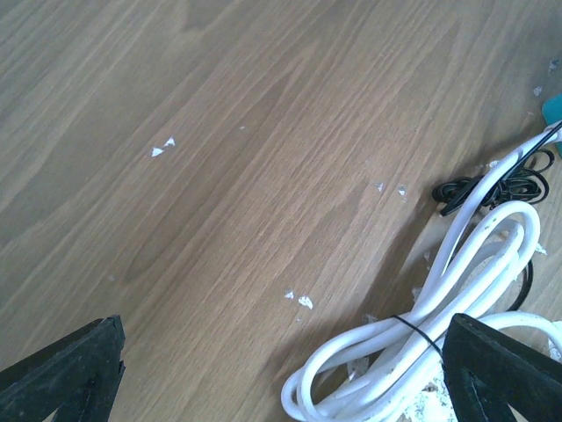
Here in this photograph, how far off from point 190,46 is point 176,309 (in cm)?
16.0

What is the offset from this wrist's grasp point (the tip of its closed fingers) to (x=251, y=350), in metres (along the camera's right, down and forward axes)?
(-0.017, 0.042, 0.098)

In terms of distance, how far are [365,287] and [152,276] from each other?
4.87 inches

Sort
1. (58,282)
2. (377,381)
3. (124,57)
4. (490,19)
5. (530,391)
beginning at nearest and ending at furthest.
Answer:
(530,391)
(377,381)
(58,282)
(124,57)
(490,19)

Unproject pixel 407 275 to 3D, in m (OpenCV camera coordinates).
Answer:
(0.077, 0.037, 0.209)

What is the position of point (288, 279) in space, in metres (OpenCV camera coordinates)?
(0.005, 0.037, 0.201)

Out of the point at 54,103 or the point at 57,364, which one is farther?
the point at 54,103

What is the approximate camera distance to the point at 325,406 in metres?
0.172

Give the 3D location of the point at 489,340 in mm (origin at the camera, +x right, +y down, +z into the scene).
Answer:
(47, 28, 77)

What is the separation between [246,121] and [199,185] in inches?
1.91

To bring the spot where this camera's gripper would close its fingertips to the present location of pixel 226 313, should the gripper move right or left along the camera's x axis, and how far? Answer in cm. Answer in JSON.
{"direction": "left", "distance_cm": 3.1}

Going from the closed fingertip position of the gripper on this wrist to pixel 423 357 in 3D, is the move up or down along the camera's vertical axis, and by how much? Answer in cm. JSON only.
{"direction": "down", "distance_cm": 3.4}

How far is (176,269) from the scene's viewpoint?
195 millimetres

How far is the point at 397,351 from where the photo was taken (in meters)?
0.180

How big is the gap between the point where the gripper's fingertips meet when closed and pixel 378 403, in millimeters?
90

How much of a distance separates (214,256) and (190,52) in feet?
0.419

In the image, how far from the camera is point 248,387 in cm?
19.0

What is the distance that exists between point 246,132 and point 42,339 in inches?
6.32

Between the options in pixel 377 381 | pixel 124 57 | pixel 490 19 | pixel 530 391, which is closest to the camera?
pixel 530 391

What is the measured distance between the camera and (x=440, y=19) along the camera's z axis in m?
0.239

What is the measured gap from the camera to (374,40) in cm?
23.0

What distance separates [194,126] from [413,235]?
0.150m

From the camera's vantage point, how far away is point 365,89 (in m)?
0.224

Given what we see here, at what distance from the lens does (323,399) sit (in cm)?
18.1

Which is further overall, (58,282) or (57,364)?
(58,282)

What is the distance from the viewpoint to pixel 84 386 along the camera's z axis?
0.267 feet

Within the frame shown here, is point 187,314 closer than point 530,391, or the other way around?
point 530,391
